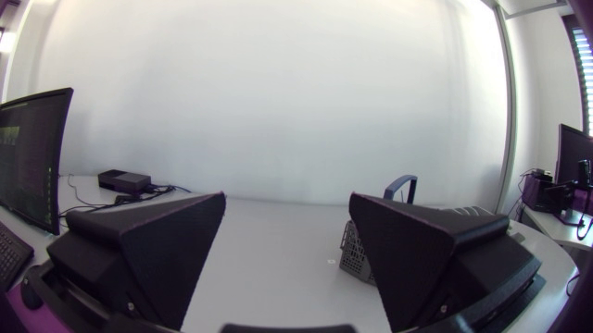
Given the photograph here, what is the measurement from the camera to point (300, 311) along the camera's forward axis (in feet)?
0.916

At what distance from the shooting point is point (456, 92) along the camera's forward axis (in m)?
0.791

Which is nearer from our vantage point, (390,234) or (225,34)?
(390,234)

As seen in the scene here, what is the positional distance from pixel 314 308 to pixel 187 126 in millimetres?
759

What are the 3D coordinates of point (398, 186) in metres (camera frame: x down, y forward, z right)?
(0.068, 0.358, 0.212)

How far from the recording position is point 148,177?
0.720m

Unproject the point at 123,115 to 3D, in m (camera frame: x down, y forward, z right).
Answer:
(-0.168, 0.754, -0.768)

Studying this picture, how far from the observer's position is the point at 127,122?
2.490ft

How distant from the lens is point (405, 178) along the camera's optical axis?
39.1 cm

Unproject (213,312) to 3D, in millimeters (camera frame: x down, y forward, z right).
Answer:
(262, 251, -120)

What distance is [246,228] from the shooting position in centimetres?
56.9

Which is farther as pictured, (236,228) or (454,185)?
(454,185)

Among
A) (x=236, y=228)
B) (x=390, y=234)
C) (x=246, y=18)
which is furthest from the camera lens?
(x=246, y=18)

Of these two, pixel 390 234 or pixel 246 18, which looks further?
pixel 246 18

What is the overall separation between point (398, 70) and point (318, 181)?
0.595 meters

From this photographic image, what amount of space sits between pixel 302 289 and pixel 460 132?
1.049 meters

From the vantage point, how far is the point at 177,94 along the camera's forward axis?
758mm

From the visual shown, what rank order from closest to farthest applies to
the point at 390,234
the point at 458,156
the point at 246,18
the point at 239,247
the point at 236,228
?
the point at 390,234 < the point at 239,247 < the point at 236,228 < the point at 246,18 < the point at 458,156

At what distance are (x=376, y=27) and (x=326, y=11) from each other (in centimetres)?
23.2

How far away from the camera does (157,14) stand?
0.705 m

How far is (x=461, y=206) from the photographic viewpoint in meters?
0.863

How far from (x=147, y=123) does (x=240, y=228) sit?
617 mm

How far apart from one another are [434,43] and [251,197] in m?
1.140
